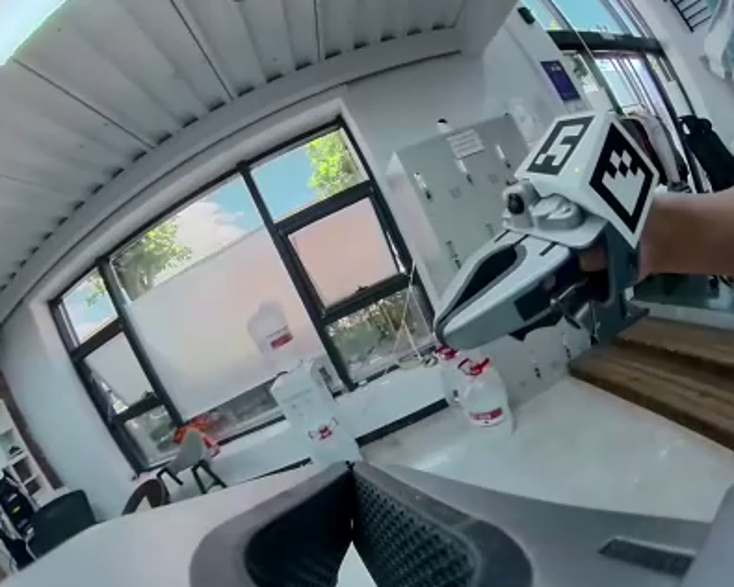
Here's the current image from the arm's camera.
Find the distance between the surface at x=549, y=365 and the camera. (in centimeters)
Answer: 196.8 centimeters
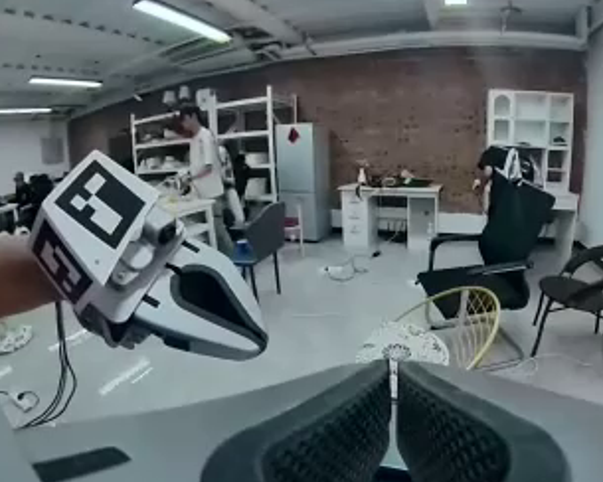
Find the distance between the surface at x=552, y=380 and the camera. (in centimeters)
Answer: 124.0 centimeters
